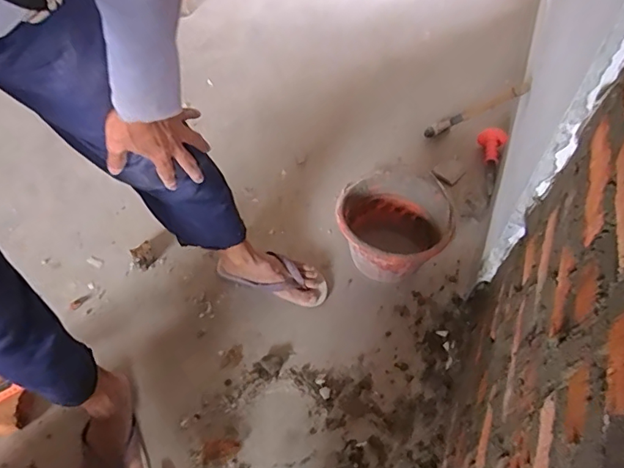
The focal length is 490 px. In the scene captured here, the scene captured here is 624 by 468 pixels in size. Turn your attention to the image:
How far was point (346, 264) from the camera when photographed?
1.137 m

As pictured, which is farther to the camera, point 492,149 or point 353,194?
point 492,149

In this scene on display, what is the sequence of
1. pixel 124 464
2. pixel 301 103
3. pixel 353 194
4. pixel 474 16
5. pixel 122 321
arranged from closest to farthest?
pixel 124 464, pixel 122 321, pixel 353 194, pixel 301 103, pixel 474 16

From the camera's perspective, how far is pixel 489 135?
1346 mm

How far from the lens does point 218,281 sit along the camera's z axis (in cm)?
108.5

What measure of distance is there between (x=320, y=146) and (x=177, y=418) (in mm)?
837

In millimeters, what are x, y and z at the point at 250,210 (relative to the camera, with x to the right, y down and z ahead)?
(-154, -59, 1234)

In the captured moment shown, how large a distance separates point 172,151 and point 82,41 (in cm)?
17.1

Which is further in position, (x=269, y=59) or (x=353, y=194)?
(x=269, y=59)

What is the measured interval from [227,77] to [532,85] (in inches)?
35.96

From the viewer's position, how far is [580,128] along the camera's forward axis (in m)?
0.682

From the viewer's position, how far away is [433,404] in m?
0.944

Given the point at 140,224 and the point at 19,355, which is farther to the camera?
the point at 140,224

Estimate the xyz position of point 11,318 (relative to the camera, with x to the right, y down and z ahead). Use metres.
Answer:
(-0.362, 0.101, 0.589)

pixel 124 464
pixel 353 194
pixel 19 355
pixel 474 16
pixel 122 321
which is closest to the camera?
pixel 19 355

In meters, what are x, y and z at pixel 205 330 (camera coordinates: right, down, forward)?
(-0.225, 0.203, 1.028)

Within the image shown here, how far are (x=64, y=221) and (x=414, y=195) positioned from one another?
829mm

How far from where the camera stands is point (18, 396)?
882 mm

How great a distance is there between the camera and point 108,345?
3.311 feet

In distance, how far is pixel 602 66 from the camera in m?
0.612

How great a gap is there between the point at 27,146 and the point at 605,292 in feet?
4.323

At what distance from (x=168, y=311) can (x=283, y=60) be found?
1.027 m

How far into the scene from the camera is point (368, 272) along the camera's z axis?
1.099 meters
